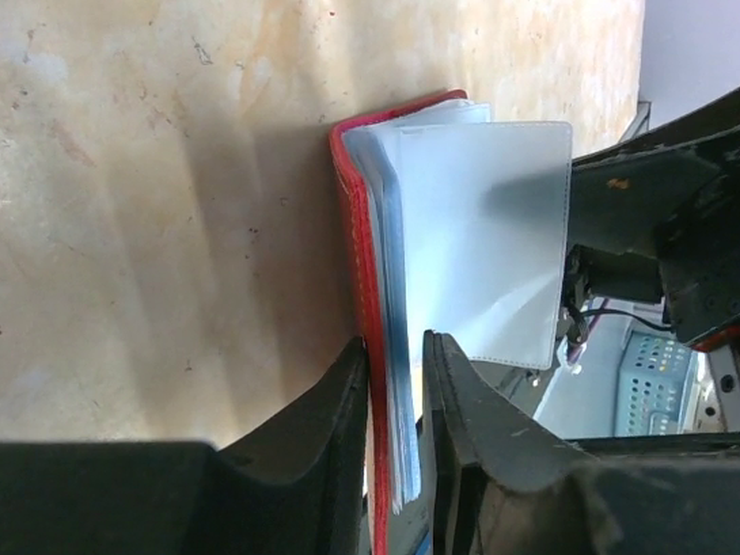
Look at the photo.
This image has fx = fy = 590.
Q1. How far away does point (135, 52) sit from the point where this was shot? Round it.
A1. Approximately 12 centimeters.

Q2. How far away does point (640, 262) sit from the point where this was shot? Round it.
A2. Approximately 43 centimeters.

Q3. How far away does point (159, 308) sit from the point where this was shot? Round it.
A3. Approximately 14 centimeters.

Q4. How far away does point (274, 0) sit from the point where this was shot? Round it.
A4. Approximately 15 centimeters.

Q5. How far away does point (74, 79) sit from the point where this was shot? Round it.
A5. Approximately 11 centimeters.

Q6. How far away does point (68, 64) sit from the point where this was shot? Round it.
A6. Approximately 11 centimeters.

